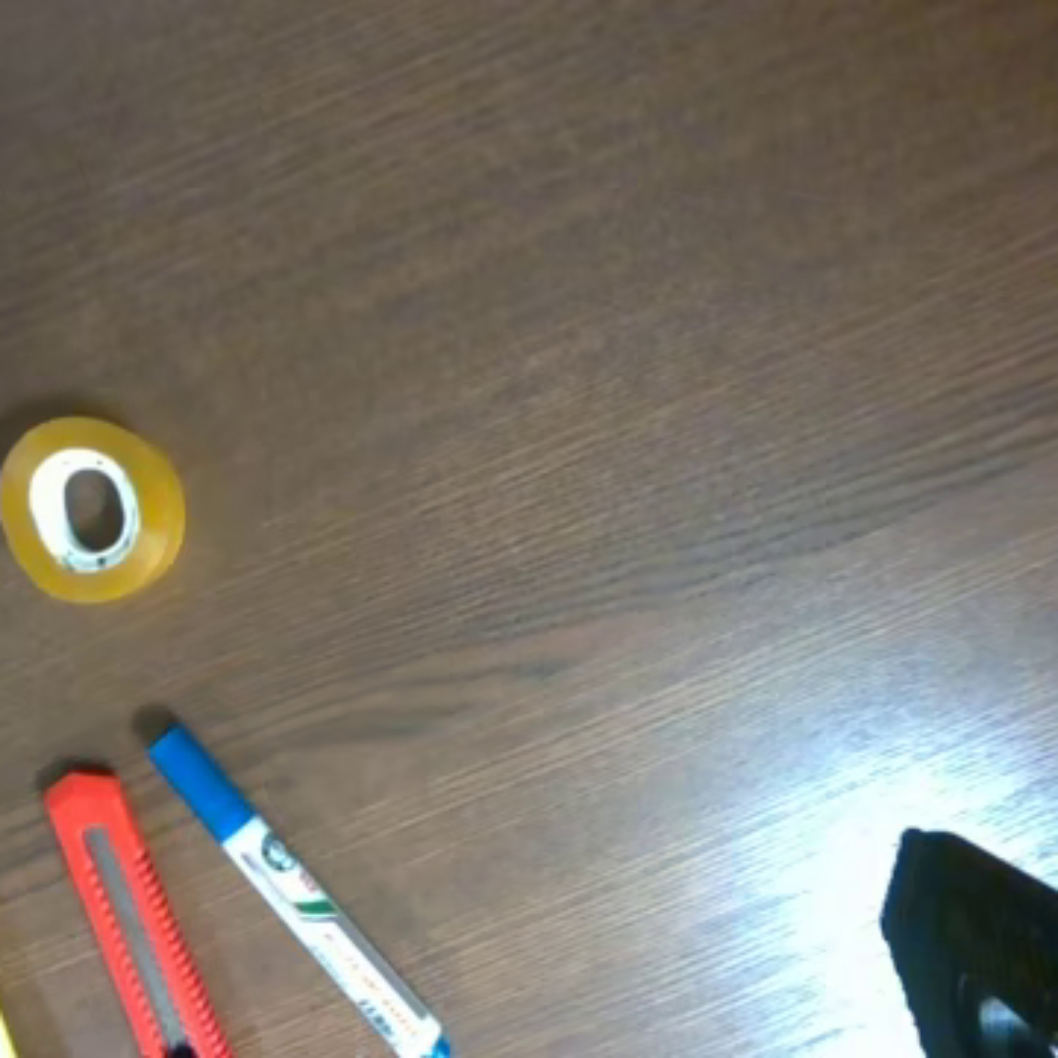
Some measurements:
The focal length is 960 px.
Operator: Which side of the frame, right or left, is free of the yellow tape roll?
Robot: right
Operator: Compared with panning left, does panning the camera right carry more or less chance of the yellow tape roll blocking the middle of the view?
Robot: less
